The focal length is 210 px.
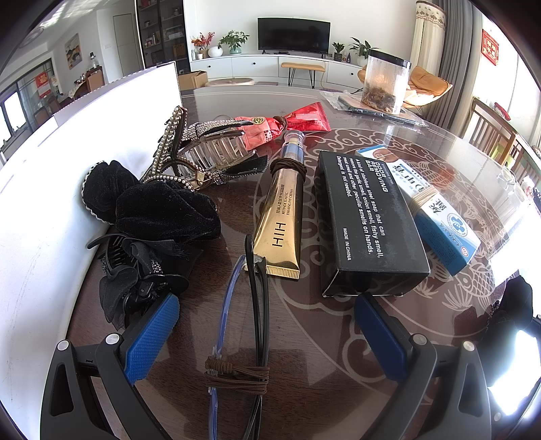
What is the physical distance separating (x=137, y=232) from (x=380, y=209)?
0.13 metres

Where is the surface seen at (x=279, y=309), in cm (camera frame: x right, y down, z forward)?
(0.8, 4.1, 10.8)

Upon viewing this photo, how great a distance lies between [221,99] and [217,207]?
28.0 centimetres

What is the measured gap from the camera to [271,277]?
0.12 m

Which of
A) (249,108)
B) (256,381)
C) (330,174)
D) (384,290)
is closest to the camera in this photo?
(256,381)

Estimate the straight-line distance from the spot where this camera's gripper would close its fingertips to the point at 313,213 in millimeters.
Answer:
64

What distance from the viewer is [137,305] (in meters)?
0.09

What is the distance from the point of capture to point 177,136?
108mm

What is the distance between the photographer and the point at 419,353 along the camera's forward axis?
0.05 m

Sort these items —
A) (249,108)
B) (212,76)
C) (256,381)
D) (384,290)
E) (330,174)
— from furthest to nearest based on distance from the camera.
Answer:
1. (212,76)
2. (249,108)
3. (330,174)
4. (384,290)
5. (256,381)

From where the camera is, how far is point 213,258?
12.7 cm

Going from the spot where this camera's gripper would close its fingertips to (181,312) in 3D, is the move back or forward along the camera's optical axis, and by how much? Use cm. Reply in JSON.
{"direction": "back", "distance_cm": 2.4}

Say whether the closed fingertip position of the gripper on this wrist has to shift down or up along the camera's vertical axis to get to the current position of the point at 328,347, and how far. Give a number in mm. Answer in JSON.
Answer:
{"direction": "down", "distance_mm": 25}

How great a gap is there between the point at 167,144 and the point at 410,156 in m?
0.28

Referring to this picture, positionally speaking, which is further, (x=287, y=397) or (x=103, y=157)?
(x=103, y=157)

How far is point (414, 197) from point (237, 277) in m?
0.14

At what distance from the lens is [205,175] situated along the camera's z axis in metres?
0.14

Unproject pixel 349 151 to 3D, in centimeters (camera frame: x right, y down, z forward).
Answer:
(9.3, -9.1, 20.2)

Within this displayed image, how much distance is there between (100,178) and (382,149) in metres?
0.24

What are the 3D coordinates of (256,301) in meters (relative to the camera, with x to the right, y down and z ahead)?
(-0.005, 0.037, 0.110)

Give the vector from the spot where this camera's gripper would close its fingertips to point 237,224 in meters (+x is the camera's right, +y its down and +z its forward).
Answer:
(-0.019, -0.041, 0.012)

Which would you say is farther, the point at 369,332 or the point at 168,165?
the point at 168,165

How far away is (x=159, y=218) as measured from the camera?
0.10 m

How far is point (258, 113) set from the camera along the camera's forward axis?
0.26 meters

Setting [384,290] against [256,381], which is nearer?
[256,381]

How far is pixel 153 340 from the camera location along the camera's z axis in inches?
2.89

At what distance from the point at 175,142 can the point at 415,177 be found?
0.616 ft
